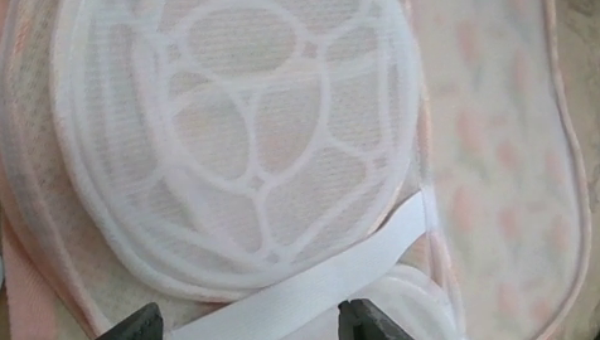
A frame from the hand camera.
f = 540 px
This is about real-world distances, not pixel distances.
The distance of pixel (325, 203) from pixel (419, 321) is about 8.8 centimetres.
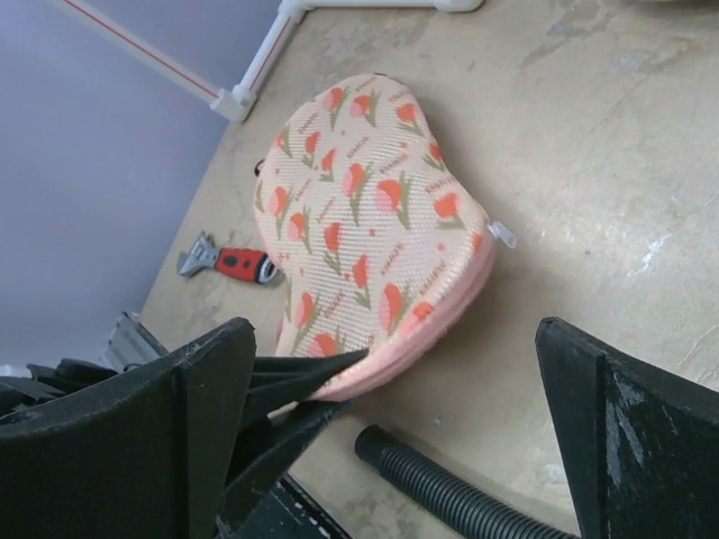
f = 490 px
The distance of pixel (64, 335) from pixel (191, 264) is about 25.9 centimetres.
